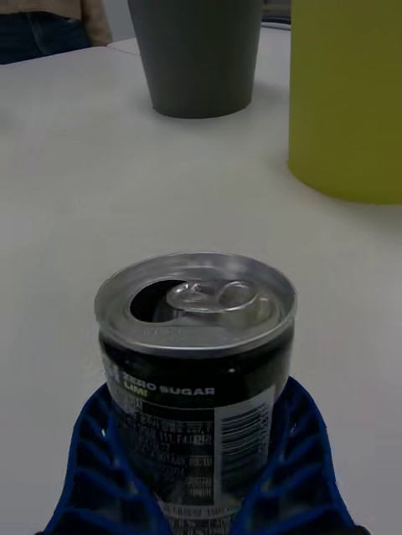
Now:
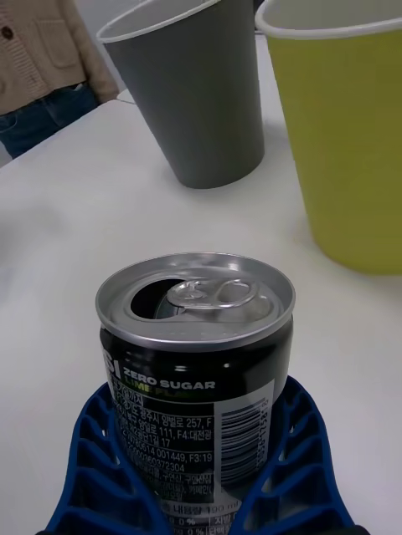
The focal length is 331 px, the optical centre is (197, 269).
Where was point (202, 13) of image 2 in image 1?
out of view
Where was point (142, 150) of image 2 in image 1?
[127, 82]
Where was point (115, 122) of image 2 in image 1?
[104, 60]
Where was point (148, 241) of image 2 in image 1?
[111, 147]
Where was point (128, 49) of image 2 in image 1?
out of view
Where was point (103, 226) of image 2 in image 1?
[63, 129]
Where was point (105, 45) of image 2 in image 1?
out of view
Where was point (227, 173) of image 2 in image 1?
[214, 104]
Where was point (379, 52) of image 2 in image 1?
out of view
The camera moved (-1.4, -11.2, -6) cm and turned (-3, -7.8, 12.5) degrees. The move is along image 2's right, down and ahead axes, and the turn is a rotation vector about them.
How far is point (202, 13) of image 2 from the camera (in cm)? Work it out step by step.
In image 1: out of view, so can't triangulate
Depth ≈ 33.6 cm
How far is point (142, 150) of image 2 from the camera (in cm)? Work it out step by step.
In image 1: (127, 82)
Lens distortion: small
Corrected for the turn = (127, 82) rotated by (3, 7.8, -12.5) degrees = (131, 79)
Parallax in y = 79 - 150 = -71 px
Pixels from centre = 79 - 269 = -190 px
Depth = (focal length * move down - pixels from centre * move ahead) / parallax = (331 * (-11.2) - (-190) * (-6)) / (-71) = (-3707.2 - 1140) / (-71) = -4847.2 / (-71) = 68.3 cm
